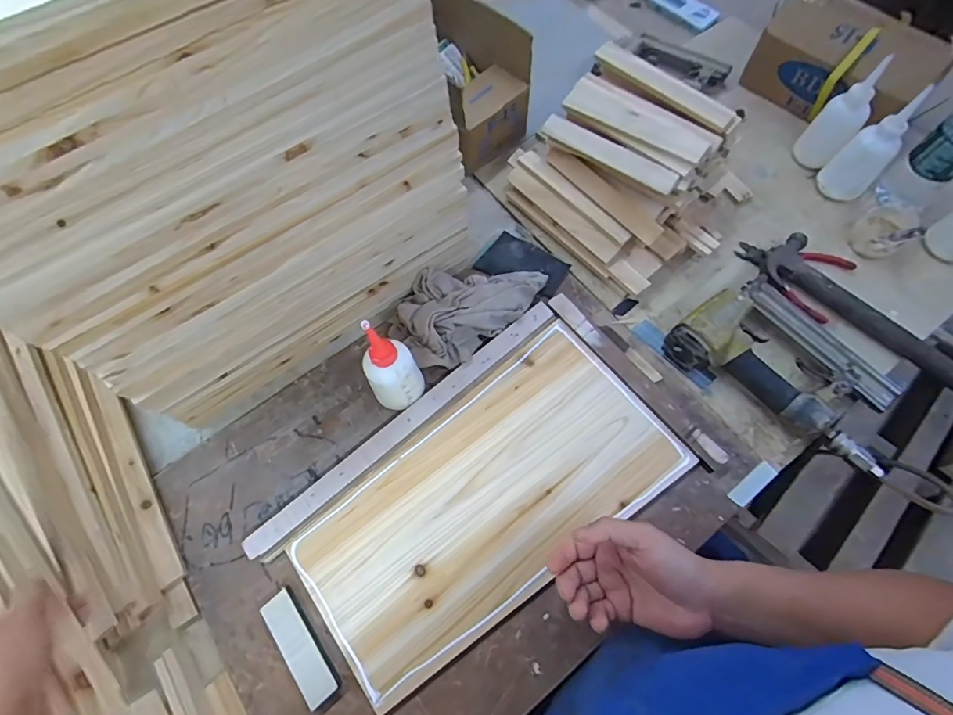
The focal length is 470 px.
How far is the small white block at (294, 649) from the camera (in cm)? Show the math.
Opposite edges: (272, 597), (326, 700)
Real span ≈ 11.9 cm
Span in the image = √((326 - 272)² + (700 - 597)²) = 116 px
Distance = focal length · real span / span in the image = 470 · 11.9 / 116 = 48.2 cm
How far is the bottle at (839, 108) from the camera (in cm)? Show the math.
Opposite edges: (893, 56), (793, 157)
Real span ≈ 20.0 cm
Span in the image = √((893 - 793)² + (157 - 56)²) = 142 px
Distance = focal length · real span / span in the image = 470 · 20.0 / 142 = 66.2 cm
